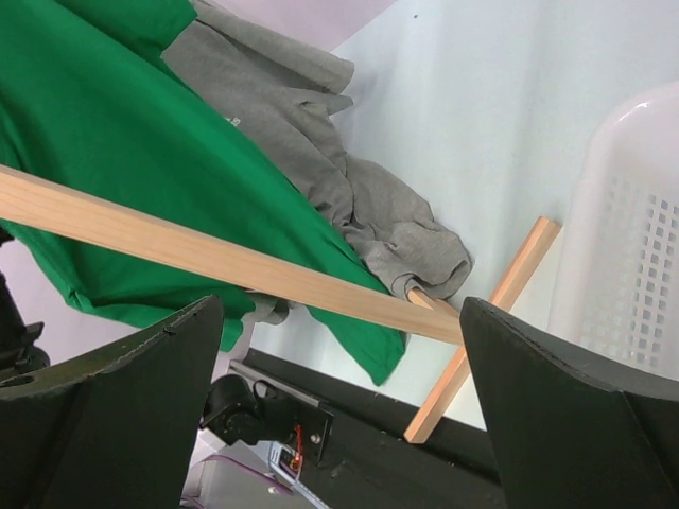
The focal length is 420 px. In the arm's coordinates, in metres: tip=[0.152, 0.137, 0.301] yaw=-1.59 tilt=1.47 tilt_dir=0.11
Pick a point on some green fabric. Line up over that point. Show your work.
Green fabric: pixel (98, 119)
Going straight down, the gripper lands at: (657, 398)
Error right in the picture ≈ -0.274 m
Error up in the picture ≈ 0.273 m
Picture right, in the arm's axes = (cos(yaw), sin(yaw)) = (cos(-1.59), sin(-1.59)) = (-0.019, -1.000)
Picture up, in the arm's axes = (-sin(yaw), cos(yaw)) = (1.000, -0.019)
Move = error right * picture right + error up * picture up = -0.274 * (-0.019, -1.000) + 0.273 * (1.000, -0.019) = (0.278, 0.269) m
Goal = tip + move = (0.152, 0.137) + (0.278, 0.269) = (0.430, 0.406) m
Length of the move = sqrt(0.278^2 + 0.269^2) = 0.387 m
Lined up already (within 0.02 m)? 0.387 >= 0.02, so no
